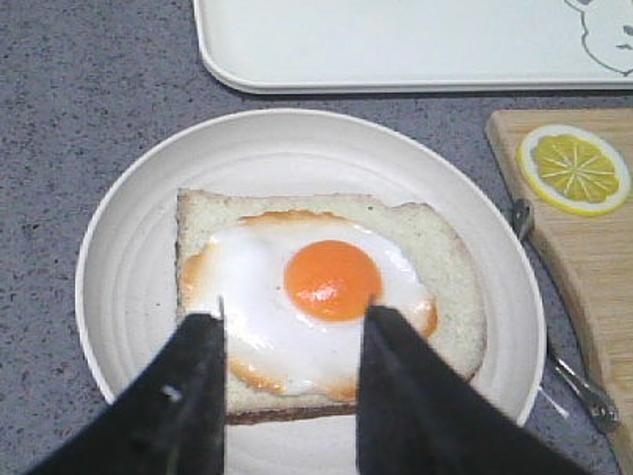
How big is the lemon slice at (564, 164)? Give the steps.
Actual size ≈ 5.9 cm
Edges: (521, 143), (627, 196)
Apparent size = √((627 − 521)² + (196 − 143)²) = 119 px
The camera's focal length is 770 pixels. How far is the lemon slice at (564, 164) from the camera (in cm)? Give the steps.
Depth = focal length × actual size ÷ apparent size = 770 × 5.9 ÷ 119 = 38.2 cm
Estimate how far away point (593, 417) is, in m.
0.330
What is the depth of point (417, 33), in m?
0.482
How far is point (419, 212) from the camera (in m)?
0.365
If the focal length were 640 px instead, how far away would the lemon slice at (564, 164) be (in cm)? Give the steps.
Depth = focal length × actual size ÷ apparent size = 640 × 5.9 ÷ 119 = 31.7 cm
